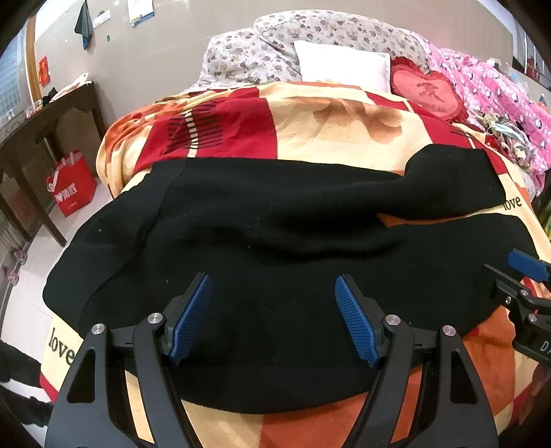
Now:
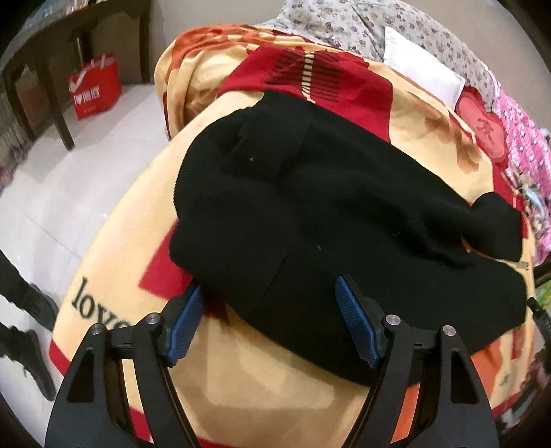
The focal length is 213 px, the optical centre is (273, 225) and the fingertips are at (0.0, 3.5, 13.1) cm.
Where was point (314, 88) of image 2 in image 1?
[202, 140]
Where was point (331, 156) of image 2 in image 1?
[193, 204]
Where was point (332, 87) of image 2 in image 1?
[216, 132]
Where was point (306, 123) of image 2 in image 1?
[168, 184]
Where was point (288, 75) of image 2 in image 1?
[179, 139]
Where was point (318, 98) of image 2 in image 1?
[204, 148]
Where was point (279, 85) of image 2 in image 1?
[172, 152]
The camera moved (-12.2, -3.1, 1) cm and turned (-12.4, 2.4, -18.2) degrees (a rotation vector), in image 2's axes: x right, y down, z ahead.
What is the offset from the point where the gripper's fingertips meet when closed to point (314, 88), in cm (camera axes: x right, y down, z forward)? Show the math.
In image 1: (202, 140)
Lens distortion: too large to triangulate
Depth ~ 24.5 cm
Right of the camera ~ 5.7 cm
Down from the camera ~ -18.9 cm
From the fingertips = (right, down, depth) - fingertips = (5.7, -18.9, 24.5) - (0.0, 3.5, 13.1) = (5.7, -22.4, 11.4) cm
If I closed now, would that point be between the fingertips? no
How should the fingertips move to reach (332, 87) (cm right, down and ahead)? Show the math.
In image 1: (216, 132)
Lens distortion: too large to triangulate
Depth ~ 24.2 cm
Right of the camera ~ 8.2 cm
Down from the camera ~ -19.3 cm
From the fingertips = (right, down, depth) - fingertips = (8.2, -19.3, 24.2) - (0.0, 3.5, 13.1) = (8.2, -22.8, 11.1) cm
If I closed now, would that point be between the fingertips? no
